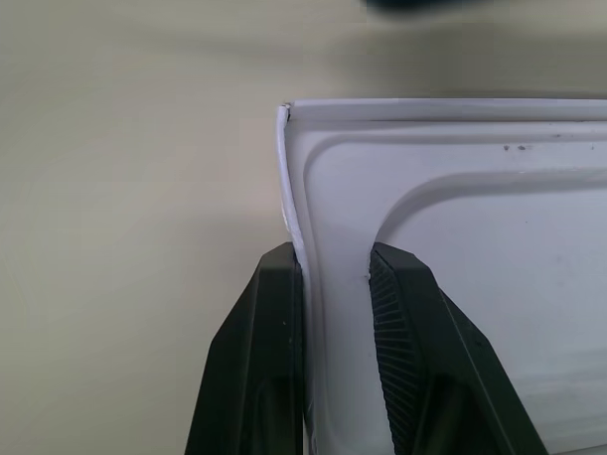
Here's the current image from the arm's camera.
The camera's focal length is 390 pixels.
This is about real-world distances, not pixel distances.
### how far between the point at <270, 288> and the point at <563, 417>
0.083 m

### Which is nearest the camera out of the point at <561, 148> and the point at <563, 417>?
The point at <563, 417>

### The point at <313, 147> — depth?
0.104 m

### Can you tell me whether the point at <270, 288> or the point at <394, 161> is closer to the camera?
The point at <270, 288>

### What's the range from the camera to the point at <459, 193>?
0.112 m

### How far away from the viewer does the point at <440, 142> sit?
0.113 m

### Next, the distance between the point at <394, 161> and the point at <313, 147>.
0.023 m

